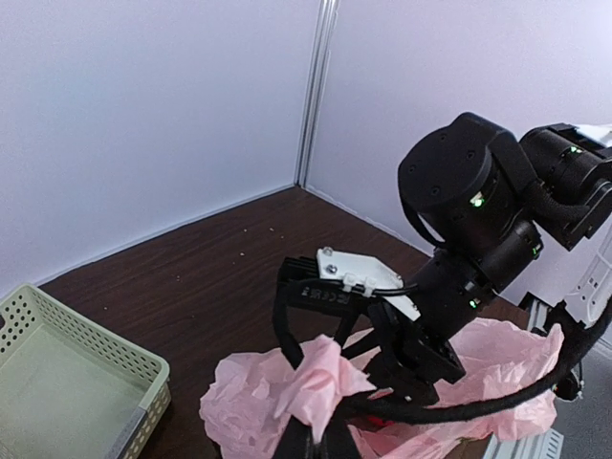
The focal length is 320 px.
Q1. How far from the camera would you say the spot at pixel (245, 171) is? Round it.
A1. 78 centimetres.

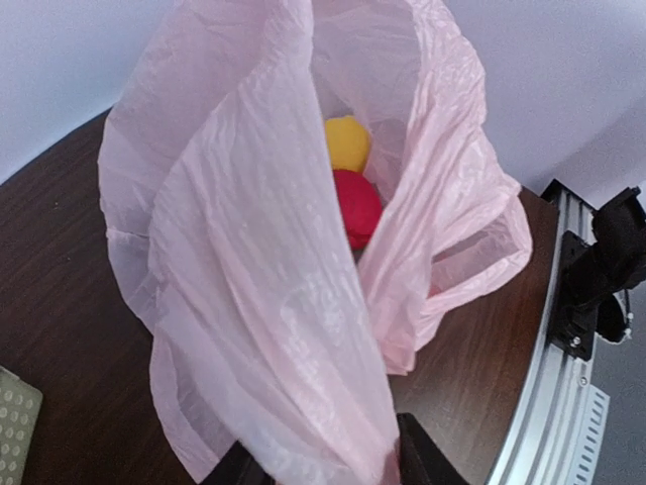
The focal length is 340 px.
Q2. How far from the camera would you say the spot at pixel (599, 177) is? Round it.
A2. 44 centimetres.

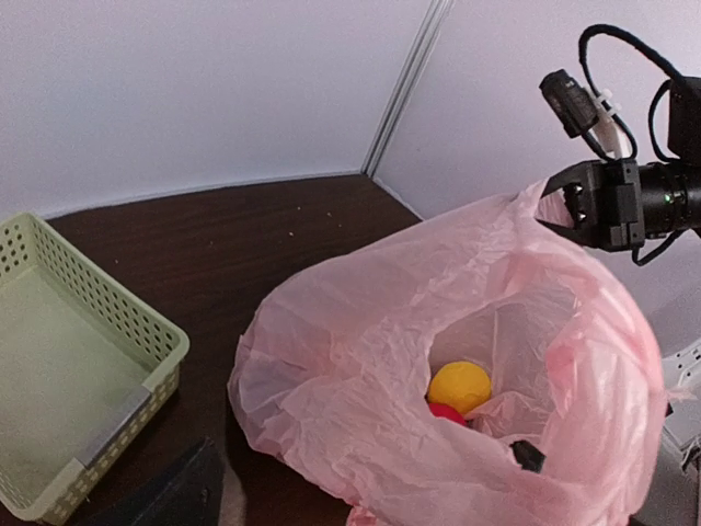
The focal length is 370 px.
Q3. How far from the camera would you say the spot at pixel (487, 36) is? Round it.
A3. 64 centimetres.

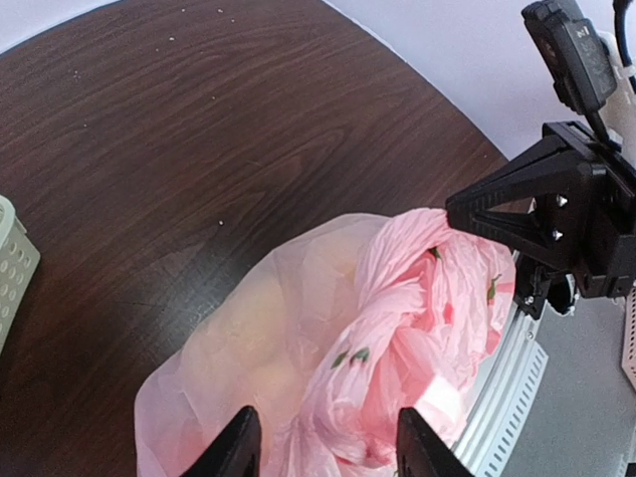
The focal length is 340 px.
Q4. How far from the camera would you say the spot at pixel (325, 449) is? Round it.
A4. 11 centimetres.

